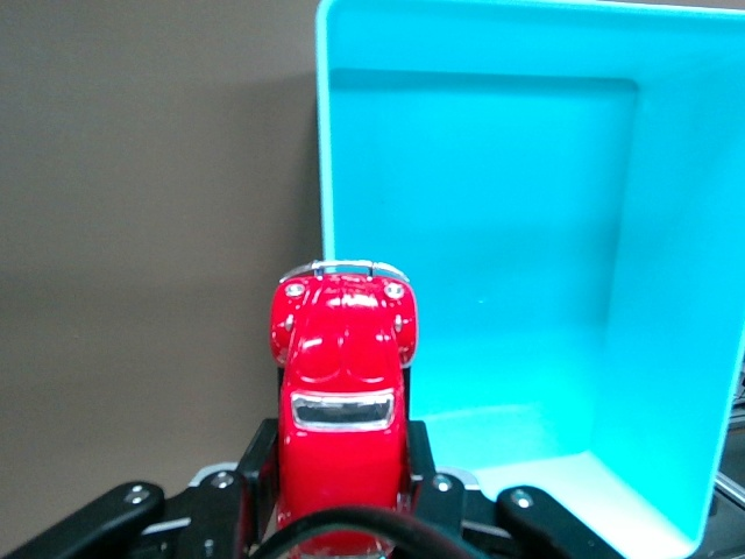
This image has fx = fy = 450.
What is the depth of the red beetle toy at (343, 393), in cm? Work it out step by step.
Physical size: about 3.9 cm
Edges: (280, 395), (407, 391)
Apparent size = sqrt((407 - 280)^2 + (395 - 391)^2) = 127 px
Depth = focal length * physical size / apparent size = 450 * 3.9 / 127 = 13.8 cm
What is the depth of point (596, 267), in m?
0.392
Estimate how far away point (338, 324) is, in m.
0.140
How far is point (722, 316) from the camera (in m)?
0.311
